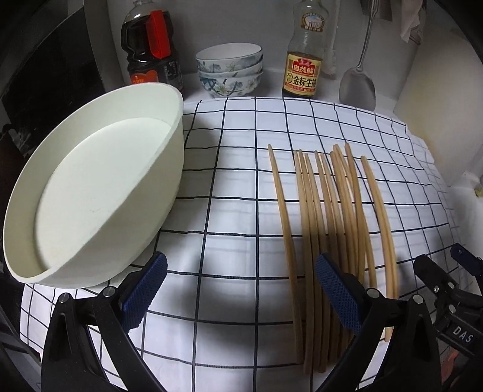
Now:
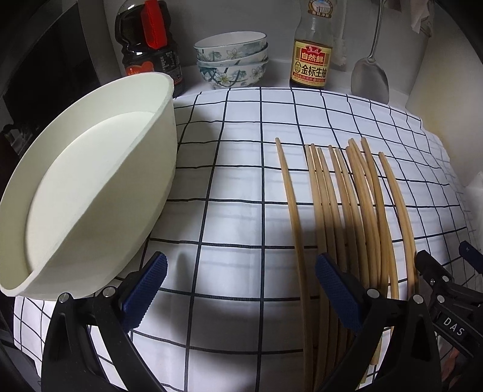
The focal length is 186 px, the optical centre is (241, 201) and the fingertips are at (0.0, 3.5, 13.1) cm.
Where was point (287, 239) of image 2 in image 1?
[278, 230]
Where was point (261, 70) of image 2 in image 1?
[256, 81]
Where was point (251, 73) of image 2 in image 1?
[247, 84]
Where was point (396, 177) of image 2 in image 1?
[376, 178]
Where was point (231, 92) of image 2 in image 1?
[229, 102]
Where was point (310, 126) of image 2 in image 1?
[299, 133]
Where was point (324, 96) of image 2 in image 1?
[313, 105]
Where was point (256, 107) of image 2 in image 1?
[251, 116]
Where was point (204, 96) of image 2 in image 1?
[204, 105]
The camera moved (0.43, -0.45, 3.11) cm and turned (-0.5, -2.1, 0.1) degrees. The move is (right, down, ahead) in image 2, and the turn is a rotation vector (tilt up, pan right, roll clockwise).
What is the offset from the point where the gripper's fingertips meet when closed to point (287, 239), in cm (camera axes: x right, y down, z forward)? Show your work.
Same point in image 1: (278, 230)
Lens distortion: too large to triangulate
Estimated depth ≈ 13.6 cm
Right of the camera ≈ 3.5 cm
Down from the camera ≈ 2.9 cm
Offset = (right, down, depth) − fingertips = (3.5, 2.9, 13.6) − (0.0, 3.5, 13.1) = (3.5, -0.6, 0.5) cm
Would the fingertips close on that exact spot? maybe
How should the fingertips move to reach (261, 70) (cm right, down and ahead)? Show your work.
Same point in image 1: (256, 81)
Lens distortion: too large to triangulate
Estimated depth ≈ 23.4 cm
Right of the camera ≈ 3.1 cm
Down from the camera ≈ -20.4 cm
Offset = (right, down, depth) − fingertips = (3.1, -20.4, 23.4) − (0.0, 3.5, 13.1) = (3.1, -23.9, 10.3) cm
Would the fingertips close on that exact spot? no
